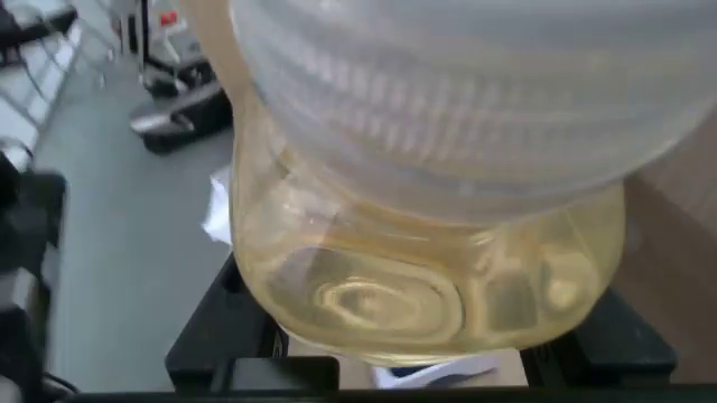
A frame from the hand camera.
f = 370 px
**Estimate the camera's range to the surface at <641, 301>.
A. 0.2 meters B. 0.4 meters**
B

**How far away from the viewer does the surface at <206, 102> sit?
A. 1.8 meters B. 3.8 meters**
A

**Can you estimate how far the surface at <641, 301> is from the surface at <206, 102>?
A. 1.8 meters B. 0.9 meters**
A

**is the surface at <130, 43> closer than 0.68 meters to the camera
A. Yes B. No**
B

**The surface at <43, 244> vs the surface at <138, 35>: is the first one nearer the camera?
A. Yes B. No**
A

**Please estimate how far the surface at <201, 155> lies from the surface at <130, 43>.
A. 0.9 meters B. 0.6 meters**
B

